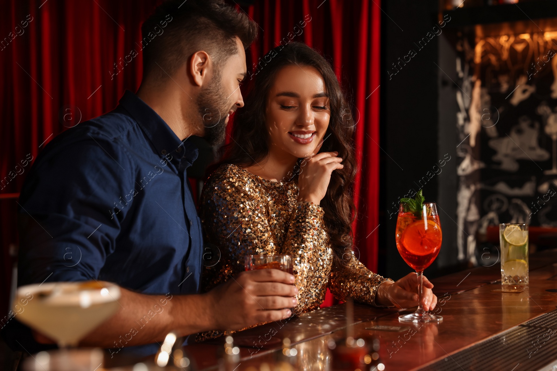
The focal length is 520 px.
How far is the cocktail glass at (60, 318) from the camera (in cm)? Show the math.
Opposite edges: (13, 310), (118, 305)
Real size ≈ 11.5 cm
Size in pixels = √((118 − 13)² + (310 − 305)²) = 105 px
Distance = focal length × real size ÷ size in pixels = 520 × 11.5 ÷ 105 = 57.0 cm
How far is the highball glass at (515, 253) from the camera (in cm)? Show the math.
Opposite edges: (513, 223), (513, 292)
Real size ≈ 21.8 cm
Size in pixels = 292 − 223 = 69 px
Distance = focal length × real size ÷ size in pixels = 520 × 21.8 ÷ 69 = 164.3 cm
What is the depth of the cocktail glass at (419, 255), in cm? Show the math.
Opposite edges: (423, 203), (424, 322)
Real size ≈ 29.9 cm
Size in pixels = √((424 − 423)² + (322 − 203)²) = 119 px
Distance = focal length × real size ÷ size in pixels = 520 × 29.9 ÷ 119 = 130.7 cm
